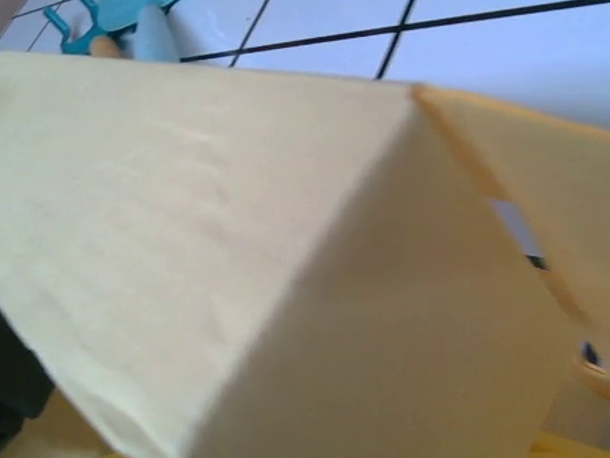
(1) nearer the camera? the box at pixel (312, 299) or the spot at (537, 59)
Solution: The closer one is the box at pixel (312, 299).
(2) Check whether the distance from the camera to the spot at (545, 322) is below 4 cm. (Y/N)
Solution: N
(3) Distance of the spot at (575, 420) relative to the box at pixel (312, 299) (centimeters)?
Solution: Around 10.4 cm, point to point.
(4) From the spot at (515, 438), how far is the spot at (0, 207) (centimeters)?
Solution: It comes to 8.8 cm.
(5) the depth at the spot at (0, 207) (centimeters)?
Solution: Looks like 9.4 cm.
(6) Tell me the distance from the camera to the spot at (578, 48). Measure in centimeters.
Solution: I'd estimate 17.4 cm.
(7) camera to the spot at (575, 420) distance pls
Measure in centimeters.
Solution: Looks like 12.3 cm.
